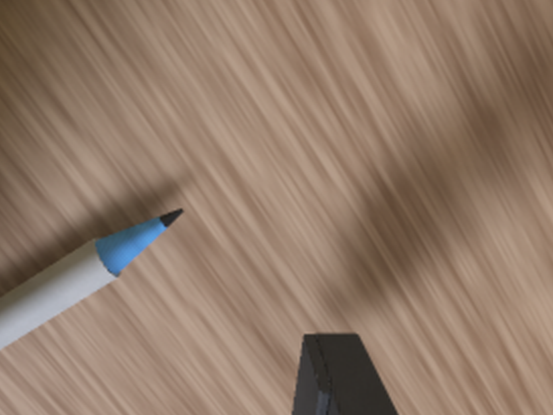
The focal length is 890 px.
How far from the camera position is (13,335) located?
0.15 m

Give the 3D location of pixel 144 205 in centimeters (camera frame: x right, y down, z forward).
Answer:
(-2.3, 0.0, 15.0)

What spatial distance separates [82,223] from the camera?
0.15 meters

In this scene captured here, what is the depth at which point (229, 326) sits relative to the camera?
16.5 centimetres

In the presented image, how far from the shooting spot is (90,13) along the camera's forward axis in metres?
0.13

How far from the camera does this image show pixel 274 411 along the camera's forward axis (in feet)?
0.58

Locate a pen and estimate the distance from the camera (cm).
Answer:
[31,304], 14.7 cm

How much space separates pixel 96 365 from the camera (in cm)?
16.5

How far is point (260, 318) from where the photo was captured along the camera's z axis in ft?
0.54

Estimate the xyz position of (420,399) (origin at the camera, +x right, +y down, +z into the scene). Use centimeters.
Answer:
(2.7, 3.7, 18.1)

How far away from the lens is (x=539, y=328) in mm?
177
